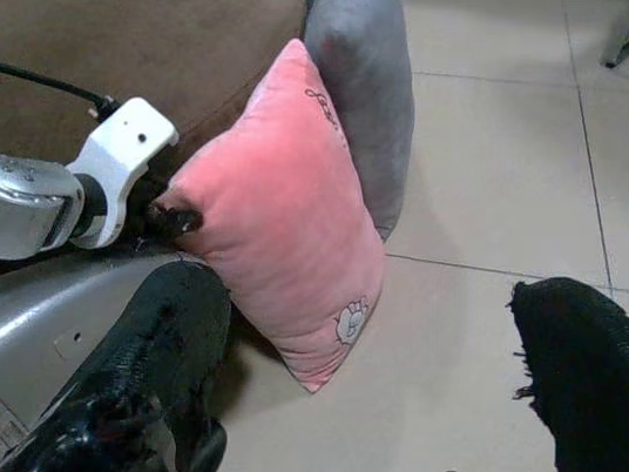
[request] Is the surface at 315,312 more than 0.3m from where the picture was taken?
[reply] yes
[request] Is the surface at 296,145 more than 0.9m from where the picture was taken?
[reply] no
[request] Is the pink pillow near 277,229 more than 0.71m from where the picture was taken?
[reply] no
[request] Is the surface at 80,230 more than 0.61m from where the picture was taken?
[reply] no
